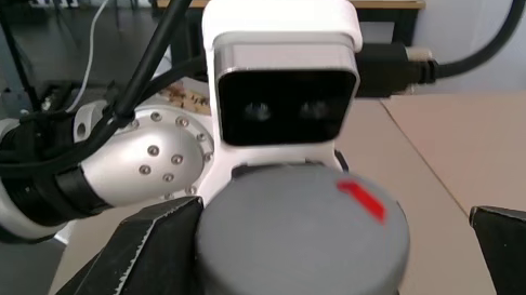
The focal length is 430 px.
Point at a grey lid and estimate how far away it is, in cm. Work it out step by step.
Location: (298, 252)
Edges: (198, 248), (408, 248)
Apparent size = 408 − 198 = 210 px
Physical size ≈ 4.3 cm
Distance from the camera = focal length × physical size ÷ apparent size = 430 × 4.3 ÷ 210 = 8.8 cm
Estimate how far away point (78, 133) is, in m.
0.22
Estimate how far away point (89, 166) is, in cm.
21.4
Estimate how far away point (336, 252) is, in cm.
8.2
